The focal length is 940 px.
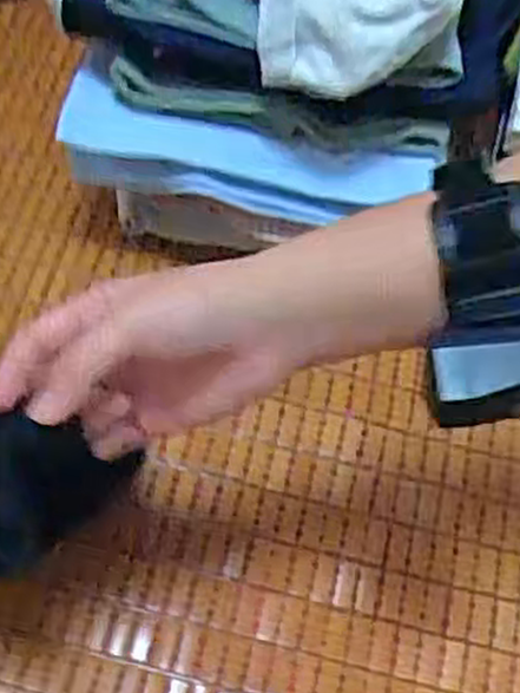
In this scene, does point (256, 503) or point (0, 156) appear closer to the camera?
point (256, 503)

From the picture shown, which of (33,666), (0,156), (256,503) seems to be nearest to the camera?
(33,666)

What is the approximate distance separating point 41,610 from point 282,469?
0.179 m

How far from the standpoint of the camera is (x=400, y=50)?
1.746 ft

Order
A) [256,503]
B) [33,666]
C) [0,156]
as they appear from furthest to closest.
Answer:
[0,156], [256,503], [33,666]

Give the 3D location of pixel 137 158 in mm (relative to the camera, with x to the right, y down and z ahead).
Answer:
(-78, -118, 601)

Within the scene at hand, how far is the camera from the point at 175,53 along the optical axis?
578 millimetres

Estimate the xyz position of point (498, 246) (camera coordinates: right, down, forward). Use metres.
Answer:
(0.089, -0.037, 0.373)

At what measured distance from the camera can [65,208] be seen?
27.91 inches

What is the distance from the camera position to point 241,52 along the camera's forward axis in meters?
0.573

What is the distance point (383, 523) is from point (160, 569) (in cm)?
14.6

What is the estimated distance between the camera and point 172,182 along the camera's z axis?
609 mm

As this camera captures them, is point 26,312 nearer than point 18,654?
No

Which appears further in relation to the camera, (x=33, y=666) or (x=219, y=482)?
(x=219, y=482)

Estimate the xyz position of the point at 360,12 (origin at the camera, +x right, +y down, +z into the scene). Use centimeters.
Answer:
(5.3, -18.1, 53.8)

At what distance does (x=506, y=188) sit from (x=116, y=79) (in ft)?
1.006

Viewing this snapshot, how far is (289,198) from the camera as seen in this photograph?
61.2 cm

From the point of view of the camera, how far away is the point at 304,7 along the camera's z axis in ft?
1.782

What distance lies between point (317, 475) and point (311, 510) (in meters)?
0.025

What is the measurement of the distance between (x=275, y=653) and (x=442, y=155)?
12.55 inches

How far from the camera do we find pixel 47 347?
372 mm

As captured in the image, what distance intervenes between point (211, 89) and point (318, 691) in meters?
0.367

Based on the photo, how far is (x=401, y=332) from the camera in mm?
386
